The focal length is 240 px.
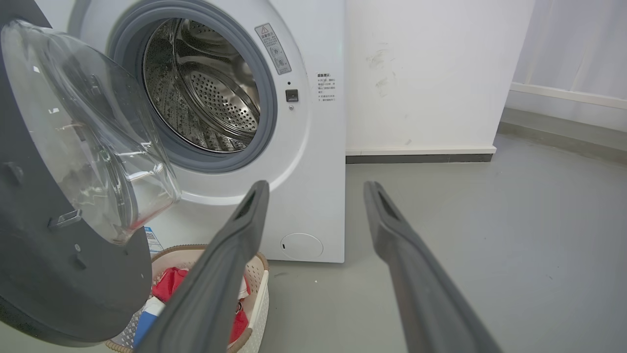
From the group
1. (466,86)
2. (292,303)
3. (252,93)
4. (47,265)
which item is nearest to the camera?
(47,265)

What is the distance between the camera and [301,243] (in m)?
0.63

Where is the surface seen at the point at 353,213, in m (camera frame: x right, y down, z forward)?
(0.152, 0.144, 0.863)

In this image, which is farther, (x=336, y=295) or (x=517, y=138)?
(x=517, y=138)

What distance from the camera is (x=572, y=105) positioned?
122.5 cm

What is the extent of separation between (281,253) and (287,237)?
0.07m

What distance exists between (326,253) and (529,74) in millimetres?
1523

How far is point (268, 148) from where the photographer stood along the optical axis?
20.04 inches

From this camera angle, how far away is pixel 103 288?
221mm

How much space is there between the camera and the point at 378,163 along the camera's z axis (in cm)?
114.3

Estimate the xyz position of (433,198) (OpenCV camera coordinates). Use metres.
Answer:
(0.459, 0.096, 0.898)

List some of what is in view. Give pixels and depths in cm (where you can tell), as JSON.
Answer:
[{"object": "white laundry basket", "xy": [254, 274], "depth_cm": 58.2}, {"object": "clear glass bowl", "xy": [98, 147]}, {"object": "door", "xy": [59, 274], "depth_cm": 17.6}]

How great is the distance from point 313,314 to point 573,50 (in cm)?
166.9

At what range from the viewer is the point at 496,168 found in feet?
3.38

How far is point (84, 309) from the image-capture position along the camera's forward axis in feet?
0.64

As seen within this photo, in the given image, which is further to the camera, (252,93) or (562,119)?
(562,119)

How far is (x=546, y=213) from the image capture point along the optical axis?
0.78m

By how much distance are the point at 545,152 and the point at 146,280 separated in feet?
5.15
